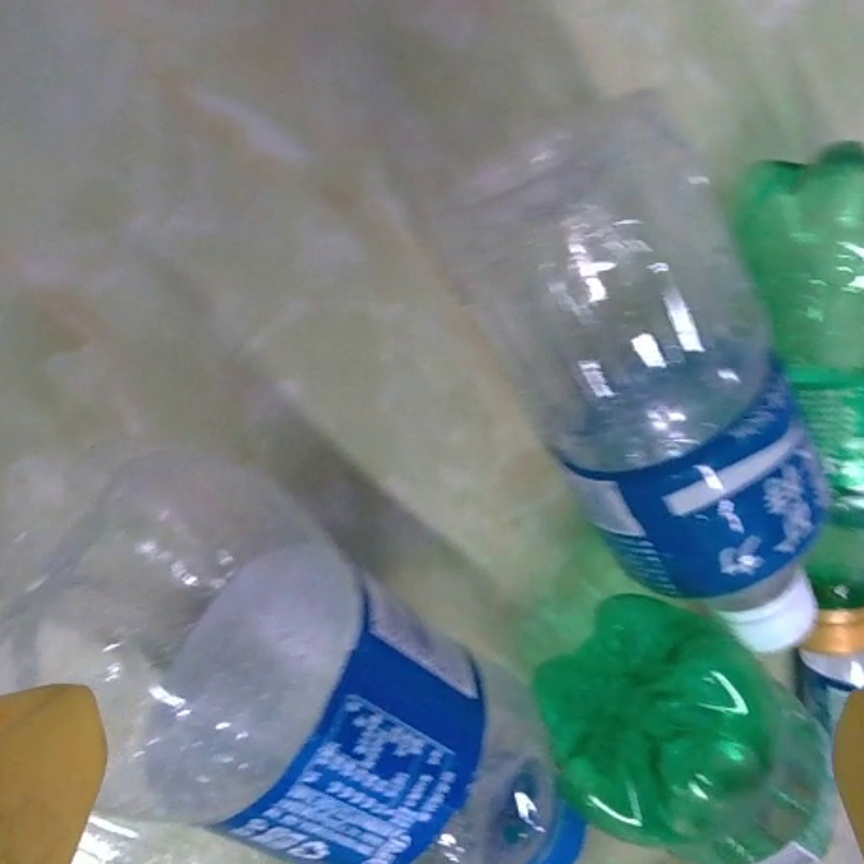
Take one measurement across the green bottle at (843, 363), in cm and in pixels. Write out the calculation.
Real size ≈ 15.1 cm
Endpoints: (843, 143), (843, 630)
Apparent size = 630 - 143 = 487 px
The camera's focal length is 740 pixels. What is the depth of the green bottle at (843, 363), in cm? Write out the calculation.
Depth = focal length · real size / apparent size = 740 · 15.1 / 487 = 22.9 cm
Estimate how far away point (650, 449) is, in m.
0.174
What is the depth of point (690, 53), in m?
0.234
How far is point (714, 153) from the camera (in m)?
0.245
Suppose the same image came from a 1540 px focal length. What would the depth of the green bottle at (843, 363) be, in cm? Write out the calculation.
Depth = focal length · real size / apparent size = 1540 · 15.1 / 487 = 47.7 cm
